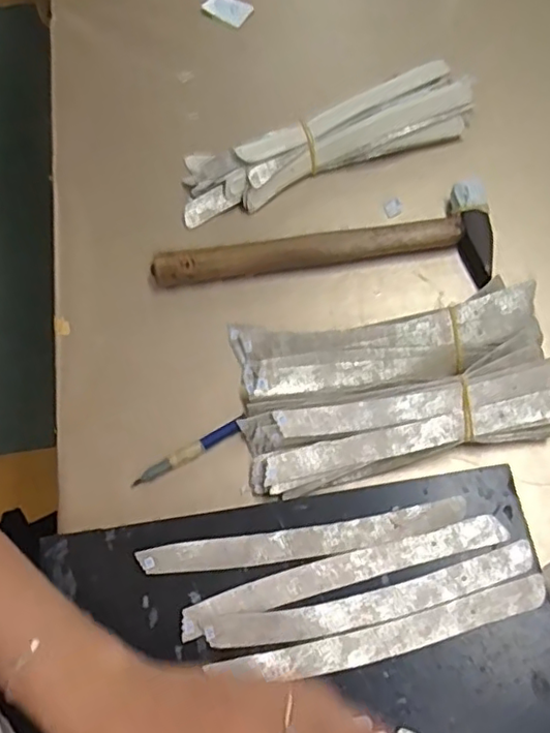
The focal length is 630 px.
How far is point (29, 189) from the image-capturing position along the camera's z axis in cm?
142.3

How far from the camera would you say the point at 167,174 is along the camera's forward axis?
1.741ft

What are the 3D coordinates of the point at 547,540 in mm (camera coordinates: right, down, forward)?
(175, 112, 400)

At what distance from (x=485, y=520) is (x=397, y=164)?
0.293 m

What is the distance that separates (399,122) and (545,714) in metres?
0.423

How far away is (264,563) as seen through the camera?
0.378m

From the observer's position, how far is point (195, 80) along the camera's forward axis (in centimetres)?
57.3

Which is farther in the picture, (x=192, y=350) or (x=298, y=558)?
(x=192, y=350)

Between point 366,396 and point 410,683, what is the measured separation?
17.6 cm

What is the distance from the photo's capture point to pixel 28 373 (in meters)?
1.221

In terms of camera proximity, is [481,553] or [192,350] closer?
[481,553]

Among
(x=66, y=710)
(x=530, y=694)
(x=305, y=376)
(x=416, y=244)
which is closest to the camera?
(x=66, y=710)

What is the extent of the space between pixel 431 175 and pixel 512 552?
301 millimetres

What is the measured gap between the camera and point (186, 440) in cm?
43.0

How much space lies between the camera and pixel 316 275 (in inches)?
18.89

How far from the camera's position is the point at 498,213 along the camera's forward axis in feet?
1.602

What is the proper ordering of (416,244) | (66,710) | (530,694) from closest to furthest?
(66,710) < (530,694) < (416,244)

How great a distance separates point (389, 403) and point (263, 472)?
0.312 feet

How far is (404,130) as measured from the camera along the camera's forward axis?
50.9 centimetres

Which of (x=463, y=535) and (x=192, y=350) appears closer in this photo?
(x=463, y=535)

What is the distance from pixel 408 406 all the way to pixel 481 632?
5.59 inches

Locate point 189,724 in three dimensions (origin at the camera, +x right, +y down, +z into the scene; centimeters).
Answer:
(-3.9, 16.5, 28.0)

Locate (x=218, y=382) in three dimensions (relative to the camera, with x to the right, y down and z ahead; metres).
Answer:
(-0.041, 0.011, 0.450)
